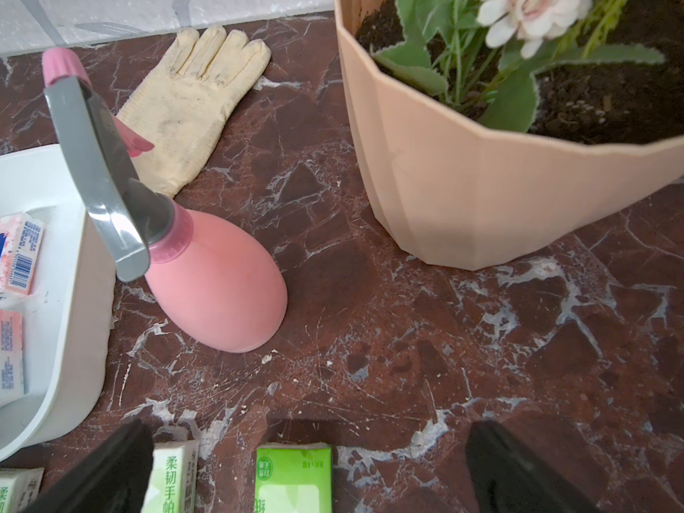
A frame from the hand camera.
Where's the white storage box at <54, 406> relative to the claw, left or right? I'm going with left.
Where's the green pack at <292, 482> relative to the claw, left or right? I'm going with left.
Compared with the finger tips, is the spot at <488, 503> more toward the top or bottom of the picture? The spot at <488, 503> is closer to the bottom edge than the finger tips.
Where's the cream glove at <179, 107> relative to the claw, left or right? I'm going with left.
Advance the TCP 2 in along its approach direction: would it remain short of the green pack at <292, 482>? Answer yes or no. yes
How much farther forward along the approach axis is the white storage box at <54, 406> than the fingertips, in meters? 0.10 m along the approach axis.
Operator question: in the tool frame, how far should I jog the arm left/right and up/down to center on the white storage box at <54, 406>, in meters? It's 0.18 m to the left and 0.11 m down in the gripper's frame.
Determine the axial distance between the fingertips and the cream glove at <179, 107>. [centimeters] 35 cm in the pointing direction.
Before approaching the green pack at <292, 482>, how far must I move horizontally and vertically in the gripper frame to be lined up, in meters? The in-plane displacement from the gripper axis to the green pack at <292, 482> amounts to 0.01 m to the left and 0.14 m down.
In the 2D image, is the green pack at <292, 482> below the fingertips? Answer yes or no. Yes.
